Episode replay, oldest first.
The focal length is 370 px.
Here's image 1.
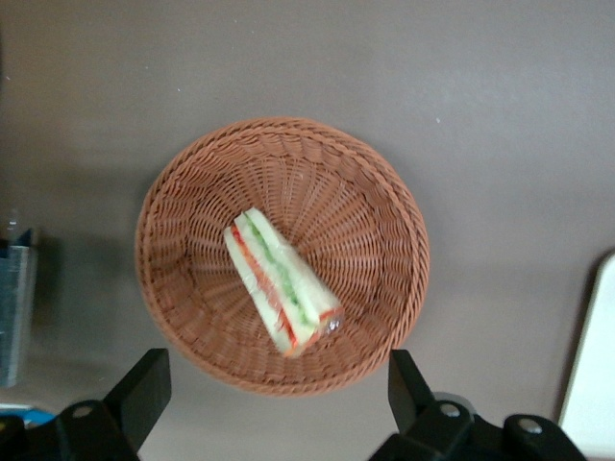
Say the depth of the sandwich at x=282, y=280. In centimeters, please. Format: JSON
{"result_cm": 33.4}
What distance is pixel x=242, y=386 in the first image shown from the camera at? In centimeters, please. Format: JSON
{"result_cm": 40.7}
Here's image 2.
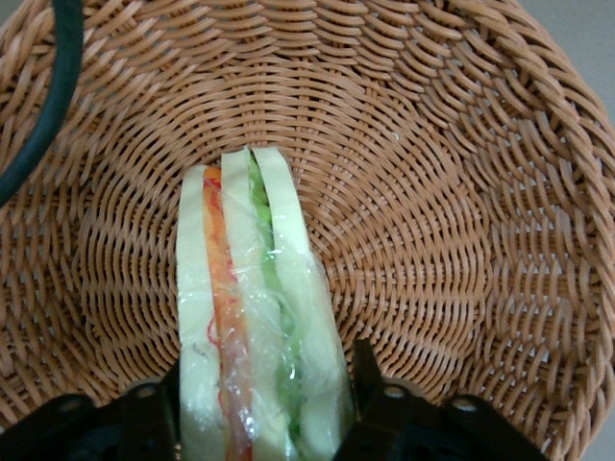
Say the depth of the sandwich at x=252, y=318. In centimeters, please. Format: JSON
{"result_cm": 12.3}
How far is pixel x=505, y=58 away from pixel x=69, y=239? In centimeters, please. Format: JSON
{"result_cm": 21.6}
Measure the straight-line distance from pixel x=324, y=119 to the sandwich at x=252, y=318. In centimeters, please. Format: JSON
{"result_cm": 10.5}
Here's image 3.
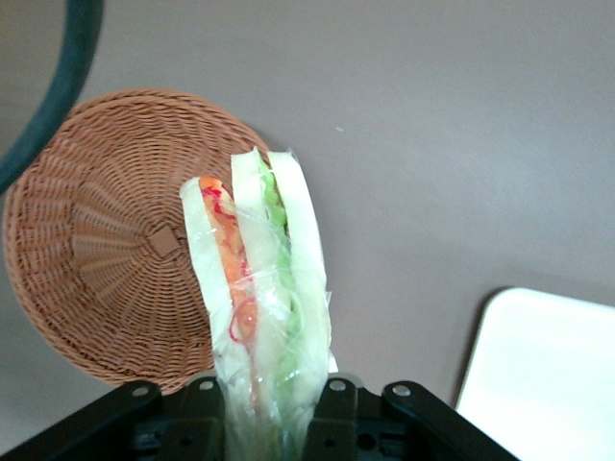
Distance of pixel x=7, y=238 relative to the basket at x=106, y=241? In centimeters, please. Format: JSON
{"result_cm": 8.5}
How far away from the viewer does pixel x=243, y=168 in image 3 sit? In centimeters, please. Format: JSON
{"result_cm": 15.6}
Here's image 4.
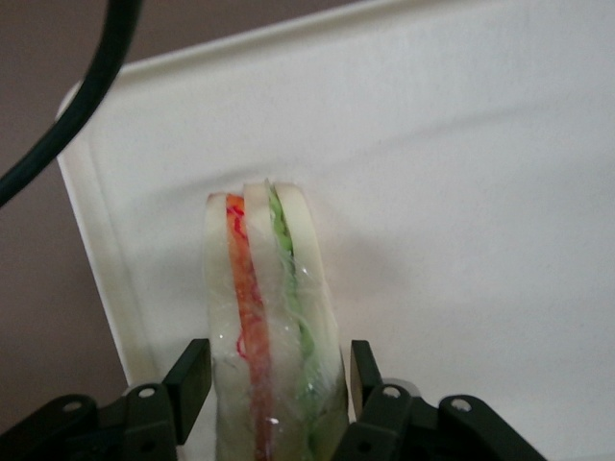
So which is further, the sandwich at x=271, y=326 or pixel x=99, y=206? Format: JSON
{"result": "pixel x=99, y=206"}
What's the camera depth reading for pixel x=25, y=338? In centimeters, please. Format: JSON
{"result_cm": 21.7}
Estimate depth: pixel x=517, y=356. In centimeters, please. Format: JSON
{"result_cm": 19.7}
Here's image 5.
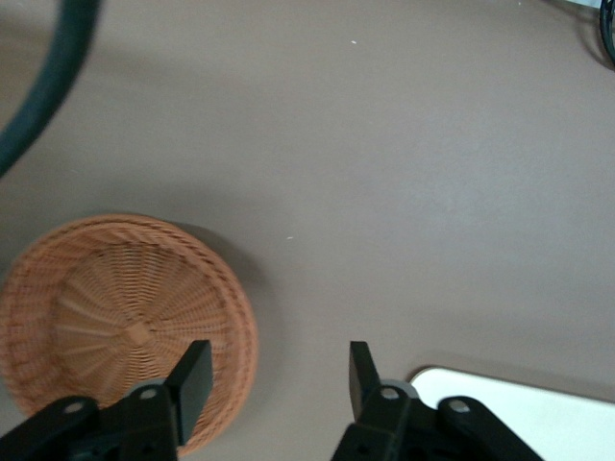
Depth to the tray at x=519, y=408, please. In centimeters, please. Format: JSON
{"result_cm": 48.3}
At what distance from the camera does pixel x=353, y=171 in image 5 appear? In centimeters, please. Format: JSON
{"result_cm": 44.3}
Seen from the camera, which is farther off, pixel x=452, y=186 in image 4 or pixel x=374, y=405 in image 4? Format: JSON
{"result": "pixel x=452, y=186 in image 4"}
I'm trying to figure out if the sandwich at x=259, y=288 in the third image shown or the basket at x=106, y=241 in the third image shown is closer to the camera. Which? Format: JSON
{"result": "sandwich"}
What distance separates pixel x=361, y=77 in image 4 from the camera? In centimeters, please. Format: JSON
{"result_cm": 18.0}
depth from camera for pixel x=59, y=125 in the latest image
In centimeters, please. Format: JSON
{"result_cm": 43.3}
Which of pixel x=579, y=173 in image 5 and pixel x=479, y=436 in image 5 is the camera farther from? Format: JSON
{"result": "pixel x=579, y=173 in image 5"}
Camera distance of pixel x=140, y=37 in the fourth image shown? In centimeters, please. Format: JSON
{"result_cm": 18.6}
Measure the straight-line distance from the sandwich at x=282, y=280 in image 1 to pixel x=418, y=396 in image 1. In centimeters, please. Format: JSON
{"result_cm": 22.8}
